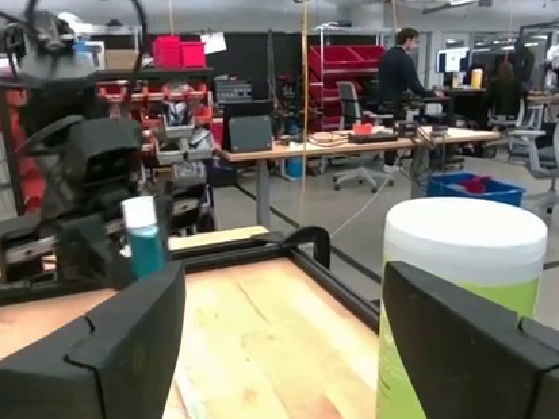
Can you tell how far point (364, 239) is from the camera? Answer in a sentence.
The distance from the camera to point (364, 239) is 124.5 inches.
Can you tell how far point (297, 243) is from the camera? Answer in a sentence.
The distance from the camera to point (297, 243) is 31.4 inches.
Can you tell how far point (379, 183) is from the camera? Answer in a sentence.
The distance from the camera to point (379, 183) is 174.6 inches.
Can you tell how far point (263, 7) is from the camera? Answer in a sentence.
The distance from the camera to point (263, 7) is 206.0 inches.
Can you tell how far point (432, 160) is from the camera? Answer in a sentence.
The distance from the camera to point (432, 160) is 125.0 inches.
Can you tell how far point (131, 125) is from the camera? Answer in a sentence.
The distance from the camera to point (131, 125) is 13.7 inches.
